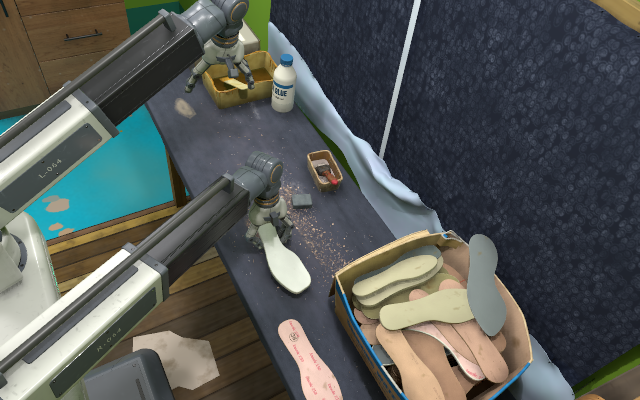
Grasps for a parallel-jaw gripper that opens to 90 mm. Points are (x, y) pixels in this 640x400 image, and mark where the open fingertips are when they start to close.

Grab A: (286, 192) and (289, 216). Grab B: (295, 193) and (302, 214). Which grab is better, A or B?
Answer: B

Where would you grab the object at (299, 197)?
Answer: [[288, 206], [313, 199]]

